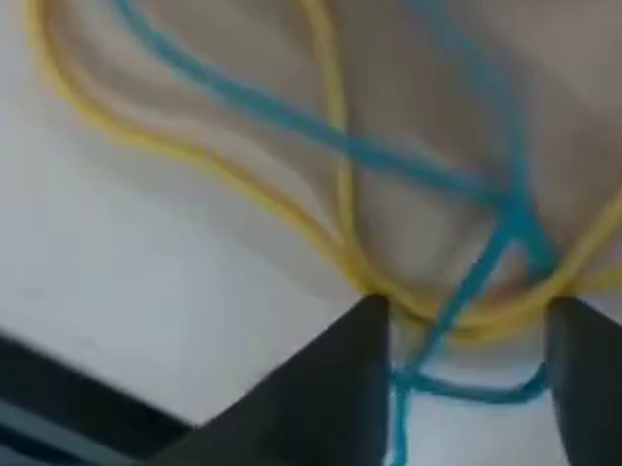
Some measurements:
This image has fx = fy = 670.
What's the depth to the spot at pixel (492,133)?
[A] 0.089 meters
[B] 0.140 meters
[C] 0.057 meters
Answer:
A
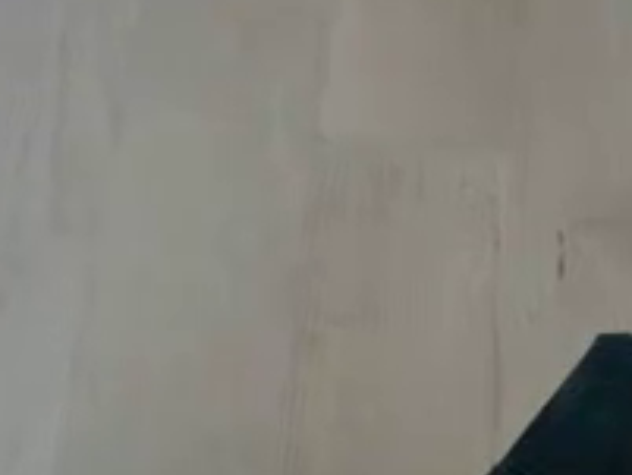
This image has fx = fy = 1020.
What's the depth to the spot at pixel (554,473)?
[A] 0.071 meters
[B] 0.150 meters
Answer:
A
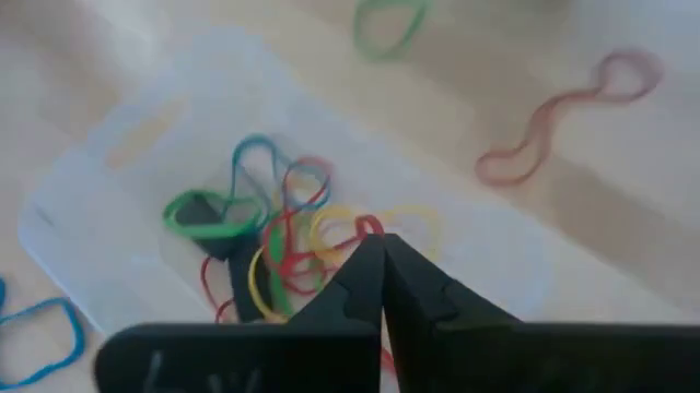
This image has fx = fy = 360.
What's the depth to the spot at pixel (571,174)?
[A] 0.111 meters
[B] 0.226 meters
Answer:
B
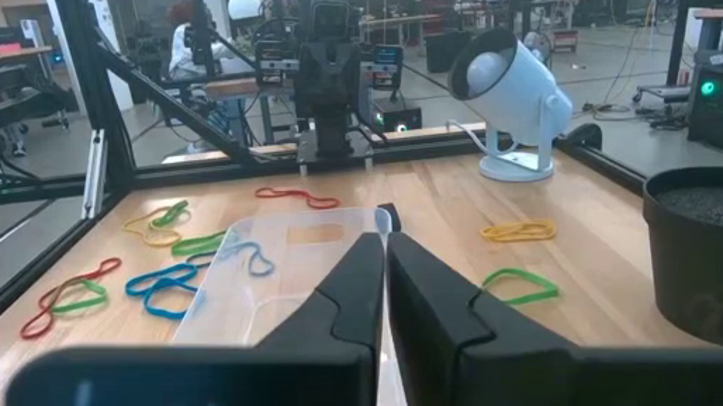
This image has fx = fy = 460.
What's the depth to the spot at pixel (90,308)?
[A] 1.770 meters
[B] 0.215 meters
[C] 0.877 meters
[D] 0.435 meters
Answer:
D
